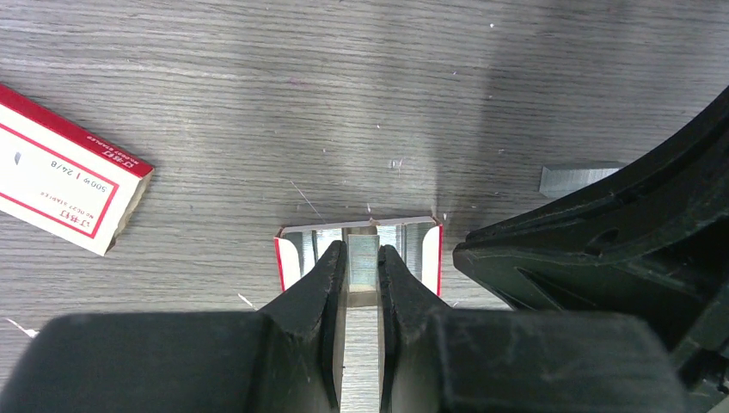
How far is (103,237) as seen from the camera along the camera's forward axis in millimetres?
144

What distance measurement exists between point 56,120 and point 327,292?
0.121 metres

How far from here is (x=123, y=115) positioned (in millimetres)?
139

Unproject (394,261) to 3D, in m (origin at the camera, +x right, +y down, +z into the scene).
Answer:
(0.010, 0.017, 0.120)

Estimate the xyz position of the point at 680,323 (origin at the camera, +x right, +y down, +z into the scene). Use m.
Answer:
(0.073, 0.027, 0.085)

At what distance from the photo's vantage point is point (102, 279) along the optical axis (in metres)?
0.164

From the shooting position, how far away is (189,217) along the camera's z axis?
157mm

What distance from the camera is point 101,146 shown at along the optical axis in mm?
137

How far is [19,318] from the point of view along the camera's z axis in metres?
0.169

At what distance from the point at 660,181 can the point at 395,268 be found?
2.88 inches

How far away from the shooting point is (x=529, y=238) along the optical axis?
0.397 feet

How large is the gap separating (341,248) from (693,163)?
0.102 metres

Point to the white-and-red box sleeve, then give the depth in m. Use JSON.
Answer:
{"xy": [64, 185], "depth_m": 0.134}

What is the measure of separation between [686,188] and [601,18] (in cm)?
9.9

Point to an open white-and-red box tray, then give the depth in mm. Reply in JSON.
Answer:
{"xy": [297, 258], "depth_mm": 158}

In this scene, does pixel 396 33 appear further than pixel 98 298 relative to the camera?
No

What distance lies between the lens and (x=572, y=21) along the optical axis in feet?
0.458

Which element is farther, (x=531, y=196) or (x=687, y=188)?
(x=531, y=196)

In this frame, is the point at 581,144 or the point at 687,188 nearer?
the point at 687,188
